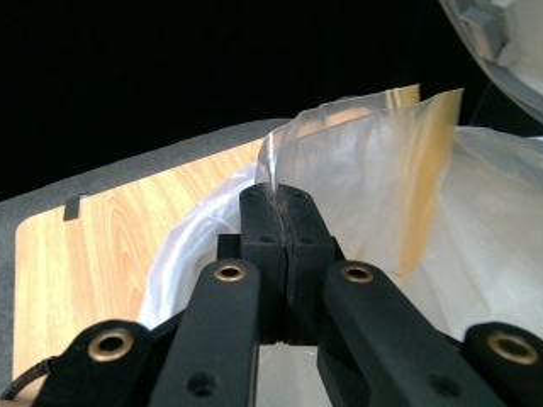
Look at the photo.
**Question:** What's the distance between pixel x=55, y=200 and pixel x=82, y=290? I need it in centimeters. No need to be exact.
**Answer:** 102 centimeters

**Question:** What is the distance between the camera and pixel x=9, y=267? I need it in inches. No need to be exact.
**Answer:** 47 inches

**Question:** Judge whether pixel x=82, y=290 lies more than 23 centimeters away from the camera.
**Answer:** Yes

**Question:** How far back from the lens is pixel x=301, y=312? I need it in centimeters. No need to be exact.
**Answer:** 8 centimeters

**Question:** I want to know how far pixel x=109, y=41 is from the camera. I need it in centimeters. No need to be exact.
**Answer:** 96 centimeters

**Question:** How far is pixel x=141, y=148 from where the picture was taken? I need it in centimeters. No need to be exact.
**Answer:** 124 centimeters

